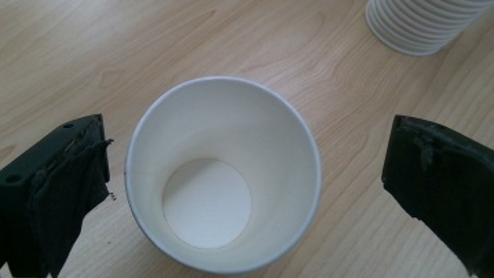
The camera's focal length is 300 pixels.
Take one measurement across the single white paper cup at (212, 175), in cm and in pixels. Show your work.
Physical size ≈ 6.8 cm
Edges: (125, 175), (319, 175)
Apparent size = 319 − 125 = 194 px
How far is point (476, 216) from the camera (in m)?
0.064
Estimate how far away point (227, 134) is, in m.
0.154
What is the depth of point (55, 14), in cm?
22.8
